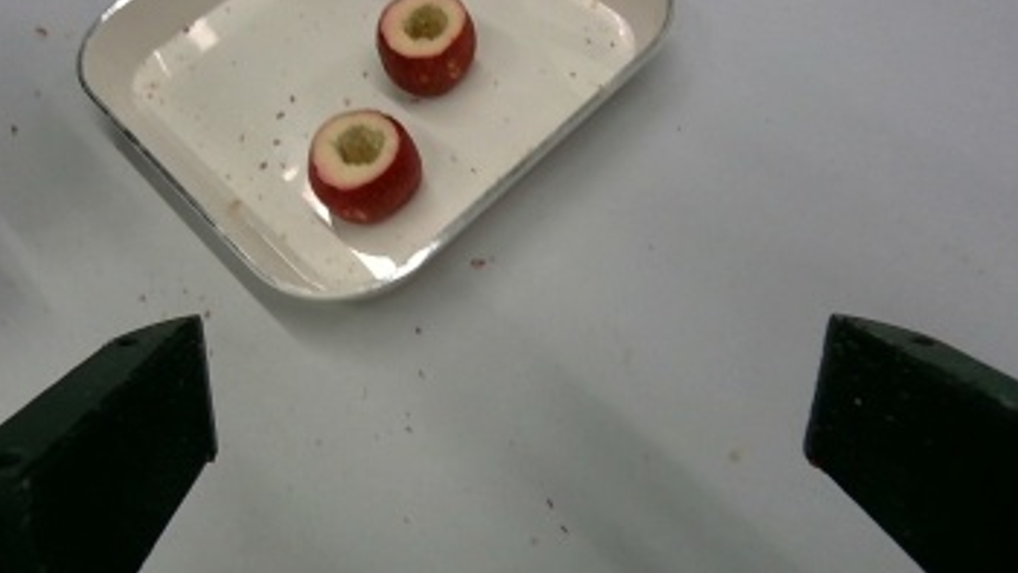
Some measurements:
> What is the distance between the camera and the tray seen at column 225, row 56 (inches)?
Its depth is about 8.6 in.
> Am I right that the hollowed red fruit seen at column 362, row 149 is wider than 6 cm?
No
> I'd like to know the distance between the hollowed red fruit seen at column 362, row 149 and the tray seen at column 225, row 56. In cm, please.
Roughly 8.2 cm.
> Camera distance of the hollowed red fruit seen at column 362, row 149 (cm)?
Its depth is about 17.4 cm.
